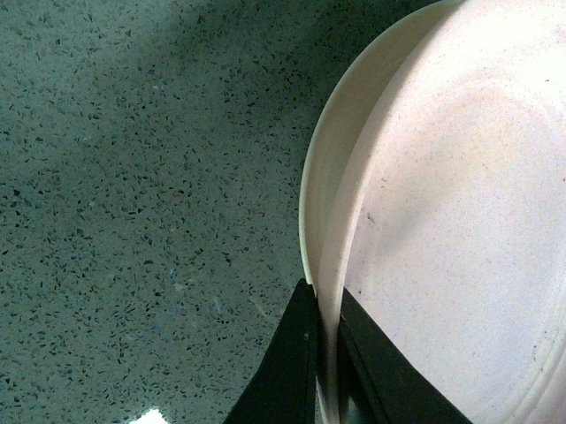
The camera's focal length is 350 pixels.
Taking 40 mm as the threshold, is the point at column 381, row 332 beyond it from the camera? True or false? True.
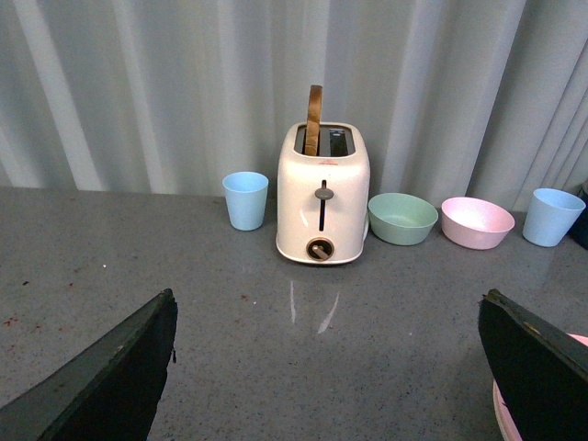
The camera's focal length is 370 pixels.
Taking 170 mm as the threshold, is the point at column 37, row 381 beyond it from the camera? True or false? True.
